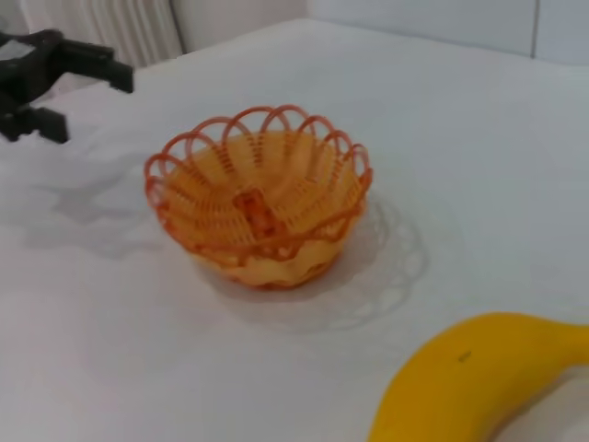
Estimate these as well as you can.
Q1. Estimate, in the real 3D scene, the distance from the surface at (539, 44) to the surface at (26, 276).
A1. 45 centimeters

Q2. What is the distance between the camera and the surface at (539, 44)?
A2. 50 centimeters

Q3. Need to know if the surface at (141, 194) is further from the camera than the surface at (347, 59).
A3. no

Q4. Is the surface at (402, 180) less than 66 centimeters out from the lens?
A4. yes

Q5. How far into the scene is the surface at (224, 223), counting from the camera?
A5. 34 centimeters

